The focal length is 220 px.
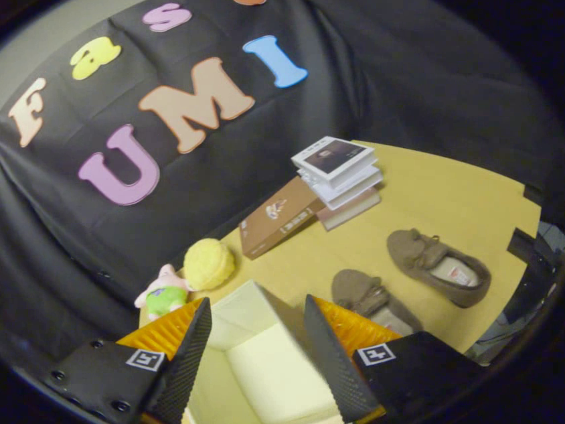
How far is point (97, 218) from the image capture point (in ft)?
2.140

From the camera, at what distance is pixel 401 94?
0.778 m

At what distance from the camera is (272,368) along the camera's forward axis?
29.2 cm

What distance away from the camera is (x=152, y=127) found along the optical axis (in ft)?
2.055

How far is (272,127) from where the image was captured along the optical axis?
80.5 centimetres

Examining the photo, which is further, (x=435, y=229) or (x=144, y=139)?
(x=144, y=139)

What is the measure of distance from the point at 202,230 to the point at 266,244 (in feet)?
1.352

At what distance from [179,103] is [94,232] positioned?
68.6 cm

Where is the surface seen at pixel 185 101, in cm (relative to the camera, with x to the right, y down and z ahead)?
(-33.3, -45.8, 63.3)

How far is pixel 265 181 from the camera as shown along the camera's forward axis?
892 millimetres

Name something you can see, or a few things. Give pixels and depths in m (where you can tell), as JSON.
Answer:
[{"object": "storage box", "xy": [260, 368], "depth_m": 0.301}, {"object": "round yellow plush ball", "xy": [208, 264], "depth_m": 0.542}, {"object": "small plush toy", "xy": [163, 294], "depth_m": 0.528}, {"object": "black cloth wall", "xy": [45, 247]}, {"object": "flat brown carton", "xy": [276, 219], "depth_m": 0.595}, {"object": "yellow worktop", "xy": [440, 193], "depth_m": 0.432}]

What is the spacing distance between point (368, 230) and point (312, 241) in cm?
14.2

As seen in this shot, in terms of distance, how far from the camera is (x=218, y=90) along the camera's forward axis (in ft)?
2.169

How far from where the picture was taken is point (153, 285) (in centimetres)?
55.8

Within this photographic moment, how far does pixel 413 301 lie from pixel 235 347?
0.350 metres

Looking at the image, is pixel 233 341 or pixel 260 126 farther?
pixel 260 126

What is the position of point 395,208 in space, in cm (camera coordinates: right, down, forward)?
(27.6, -1.0, 48.3)

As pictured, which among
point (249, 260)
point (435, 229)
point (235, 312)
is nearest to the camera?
point (235, 312)
